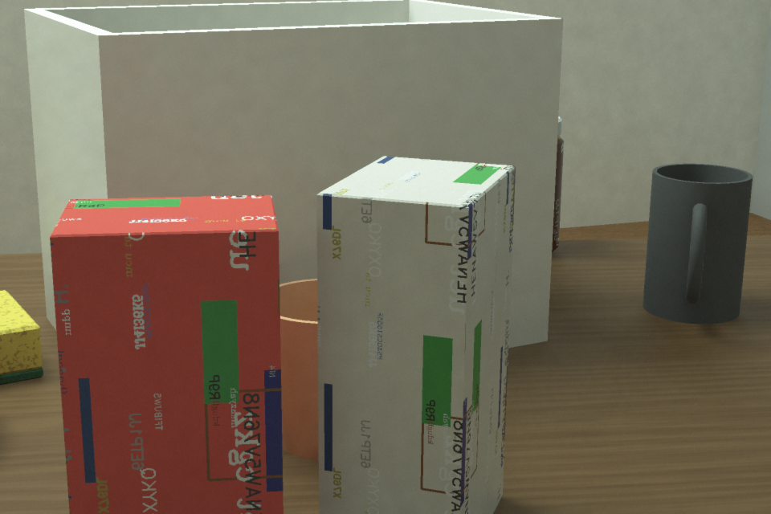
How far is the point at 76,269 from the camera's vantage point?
0.474 metres

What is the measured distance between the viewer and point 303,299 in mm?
676

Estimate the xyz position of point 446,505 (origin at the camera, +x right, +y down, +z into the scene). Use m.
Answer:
(0.027, 0.108, 0.514)

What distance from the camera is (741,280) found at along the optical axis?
2.855ft

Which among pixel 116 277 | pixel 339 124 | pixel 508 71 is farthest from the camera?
pixel 508 71

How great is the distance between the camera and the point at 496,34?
74.3cm

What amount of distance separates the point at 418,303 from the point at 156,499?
14.0 centimetres

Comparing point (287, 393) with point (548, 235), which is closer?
point (287, 393)

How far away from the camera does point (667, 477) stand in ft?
2.047

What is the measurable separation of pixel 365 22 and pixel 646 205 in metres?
3.151

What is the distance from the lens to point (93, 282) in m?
0.477

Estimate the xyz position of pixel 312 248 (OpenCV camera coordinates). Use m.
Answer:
(-0.044, -0.005, 0.721)

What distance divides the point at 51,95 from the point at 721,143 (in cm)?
348.9

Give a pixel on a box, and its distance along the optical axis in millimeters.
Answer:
(414, 336), 498 millimeters

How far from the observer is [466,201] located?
0.483 m

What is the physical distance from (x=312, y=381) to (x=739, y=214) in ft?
1.243

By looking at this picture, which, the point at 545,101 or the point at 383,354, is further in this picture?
the point at 545,101

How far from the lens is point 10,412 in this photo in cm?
69.8
